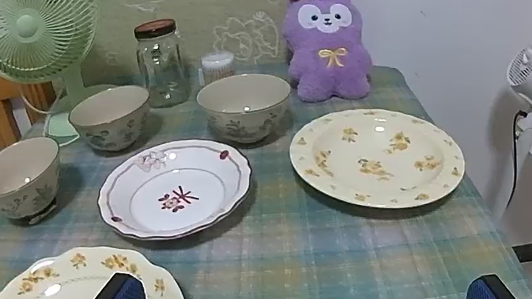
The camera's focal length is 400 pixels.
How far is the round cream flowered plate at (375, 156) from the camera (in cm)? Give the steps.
Physical size: about 21.0 cm
Opposite edges: (290, 159), (464, 159)
Size in pixels = 464 - 290 = 174 px
Depth = focal length * physical size / size in pixels = 400 * 21.0 / 174 = 48.3 cm
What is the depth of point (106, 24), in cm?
69.3
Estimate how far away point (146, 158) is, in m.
0.48
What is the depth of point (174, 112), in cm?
64.2
